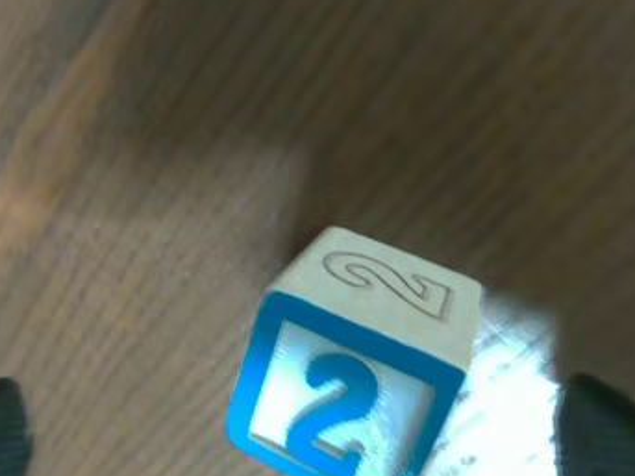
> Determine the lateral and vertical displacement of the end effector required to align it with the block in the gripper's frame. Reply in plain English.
1.1 centimeters to the right and 2.0 centimeters up, roughly.
